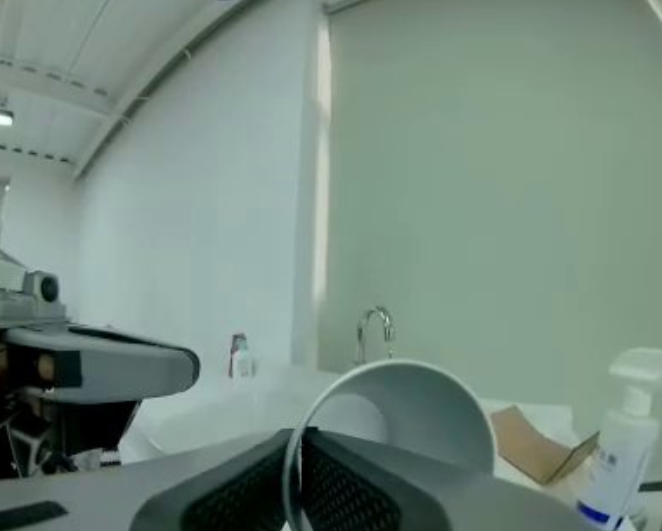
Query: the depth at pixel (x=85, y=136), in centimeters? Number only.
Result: 211.8
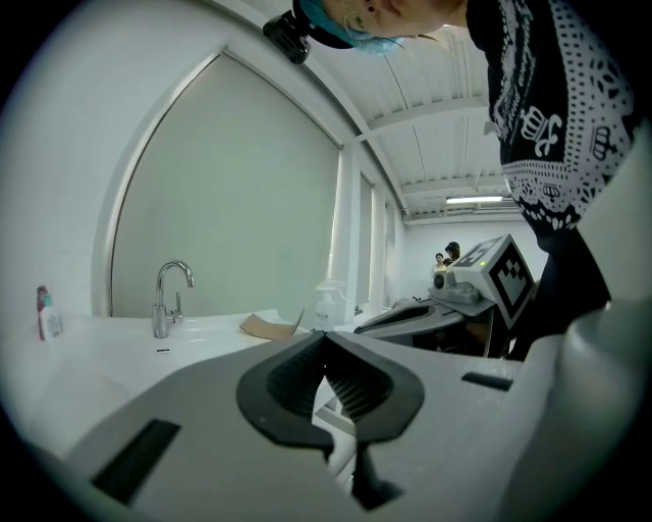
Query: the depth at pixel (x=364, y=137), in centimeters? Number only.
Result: 164.3
